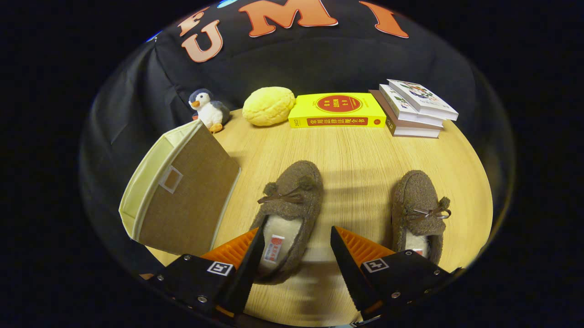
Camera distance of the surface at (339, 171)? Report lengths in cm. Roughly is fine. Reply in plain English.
The distance between the lens and the surface at (339, 171) is 29 centimeters.
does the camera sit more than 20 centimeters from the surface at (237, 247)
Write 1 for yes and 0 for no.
0
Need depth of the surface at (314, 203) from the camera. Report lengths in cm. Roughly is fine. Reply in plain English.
From where the picture was taken, the surface at (314, 203) is about 20 centimeters away.
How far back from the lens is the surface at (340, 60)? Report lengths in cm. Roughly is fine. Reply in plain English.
The depth of the surface at (340, 60) is 41 centimeters.
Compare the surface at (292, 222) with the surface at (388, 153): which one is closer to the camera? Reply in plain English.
Between the surface at (292, 222) and the surface at (388, 153), the one closer to the camera is the surface at (292, 222).
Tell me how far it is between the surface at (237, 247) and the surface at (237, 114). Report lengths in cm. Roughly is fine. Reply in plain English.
The 3D distance between the surface at (237, 247) and the surface at (237, 114) comes to 67 centimeters.
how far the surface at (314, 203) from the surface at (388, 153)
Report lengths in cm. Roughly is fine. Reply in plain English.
The 3D distance between the surface at (314, 203) and the surface at (388, 153) comes to 22 centimeters.
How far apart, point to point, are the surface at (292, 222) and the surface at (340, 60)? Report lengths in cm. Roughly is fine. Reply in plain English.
The distance from the surface at (292, 222) to the surface at (340, 60) is 64 centimeters.
